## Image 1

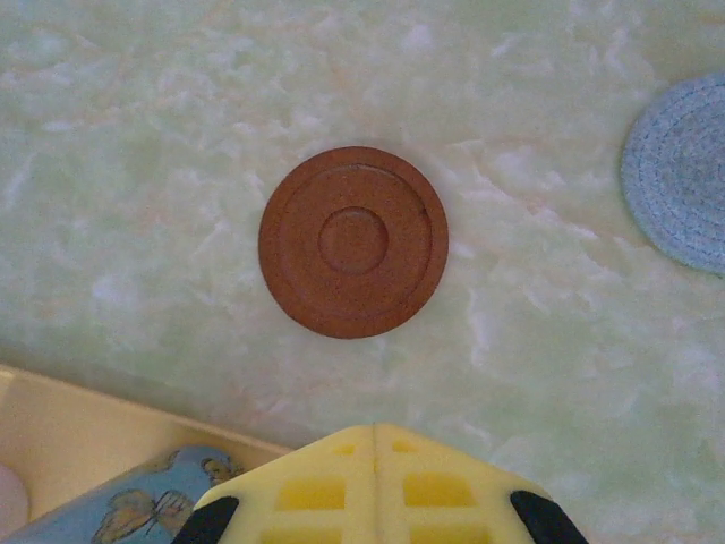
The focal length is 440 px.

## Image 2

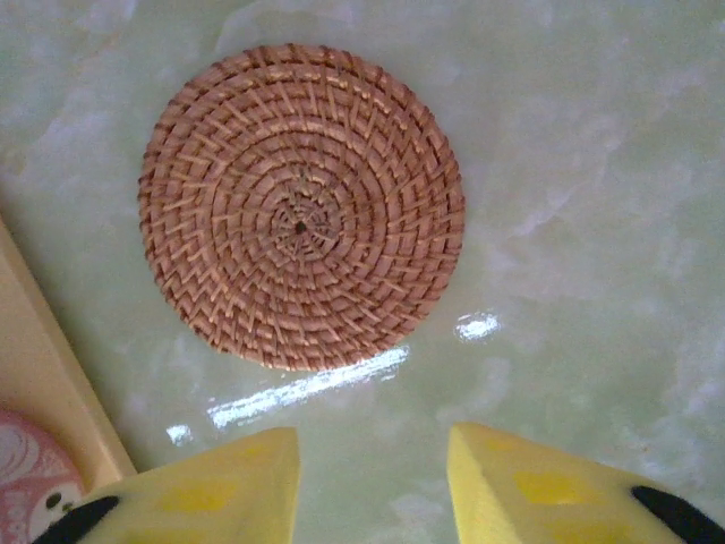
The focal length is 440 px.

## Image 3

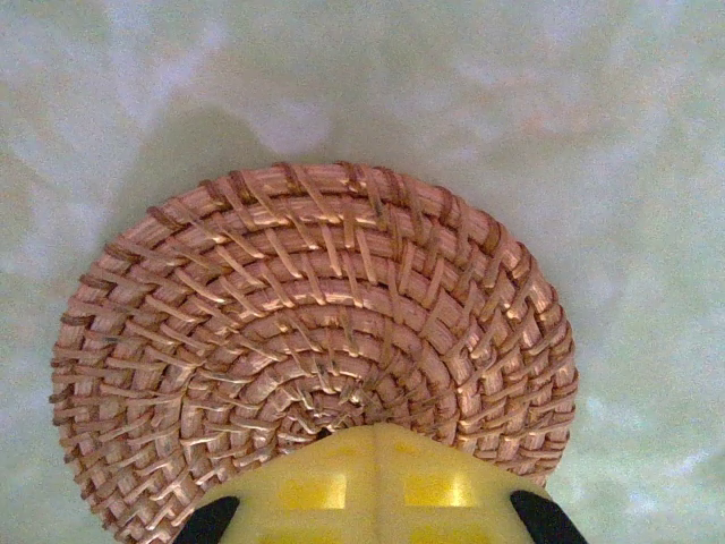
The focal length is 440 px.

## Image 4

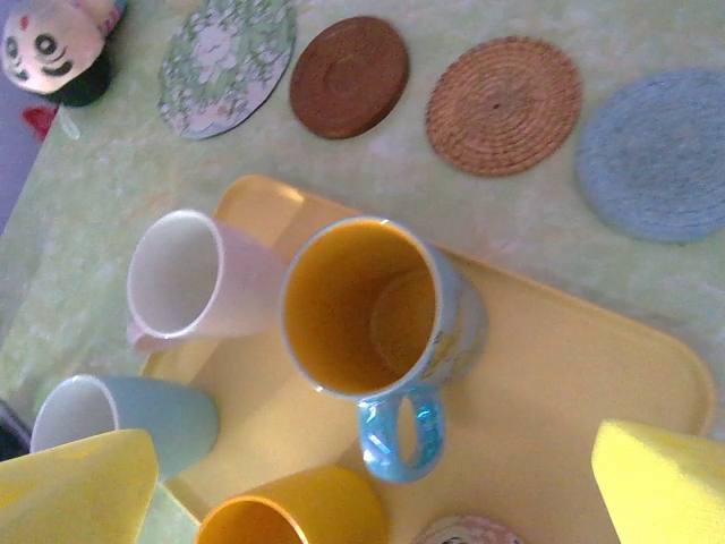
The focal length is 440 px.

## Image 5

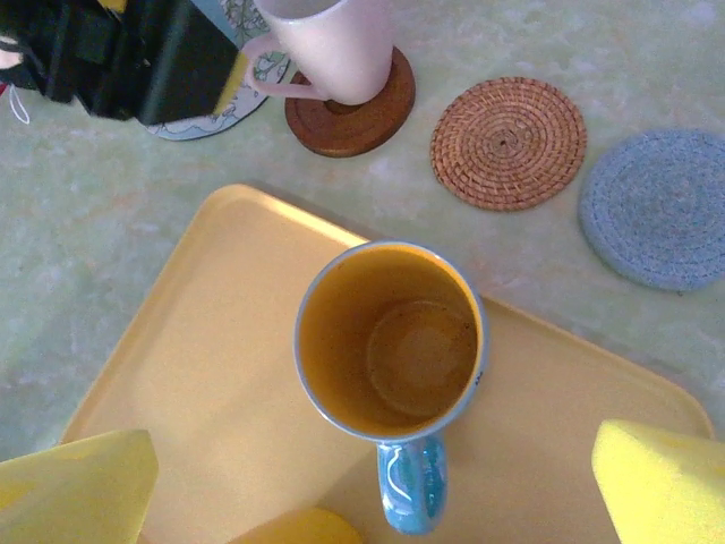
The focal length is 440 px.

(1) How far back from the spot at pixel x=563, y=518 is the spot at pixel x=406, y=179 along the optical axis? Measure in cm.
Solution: My estimate is 8.9 cm.
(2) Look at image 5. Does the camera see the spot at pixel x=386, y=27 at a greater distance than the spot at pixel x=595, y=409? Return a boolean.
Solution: True
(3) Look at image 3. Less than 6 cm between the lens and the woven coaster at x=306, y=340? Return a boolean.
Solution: False
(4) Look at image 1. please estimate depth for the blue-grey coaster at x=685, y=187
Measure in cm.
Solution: It's roughly 23.5 cm from the lens.
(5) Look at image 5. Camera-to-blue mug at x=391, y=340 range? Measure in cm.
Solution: Around 29.4 cm.
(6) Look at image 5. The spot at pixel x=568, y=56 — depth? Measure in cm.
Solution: Around 32.7 cm.
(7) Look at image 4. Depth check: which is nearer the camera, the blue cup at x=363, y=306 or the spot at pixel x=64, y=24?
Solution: The blue cup at x=363, y=306 is closest.
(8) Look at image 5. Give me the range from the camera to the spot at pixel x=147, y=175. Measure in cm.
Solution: 41.0 cm.
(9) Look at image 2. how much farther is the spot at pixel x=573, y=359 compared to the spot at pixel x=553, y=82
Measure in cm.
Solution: 2.5 cm farther.
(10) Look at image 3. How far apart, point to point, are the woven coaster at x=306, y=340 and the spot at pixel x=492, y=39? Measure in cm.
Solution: It's about 6.1 cm.
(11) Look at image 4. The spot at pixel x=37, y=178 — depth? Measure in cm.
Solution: 55.9 cm, roughly.
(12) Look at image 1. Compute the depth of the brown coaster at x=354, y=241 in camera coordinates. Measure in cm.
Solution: About 25.4 cm from the camera.
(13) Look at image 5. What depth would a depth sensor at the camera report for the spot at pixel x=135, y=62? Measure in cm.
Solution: It's roughly 19.5 cm from the lens.
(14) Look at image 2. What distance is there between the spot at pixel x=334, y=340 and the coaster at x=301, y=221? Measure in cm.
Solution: Roughly 4.4 cm.
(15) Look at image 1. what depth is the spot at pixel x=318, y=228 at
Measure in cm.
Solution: It's about 25.6 cm away.
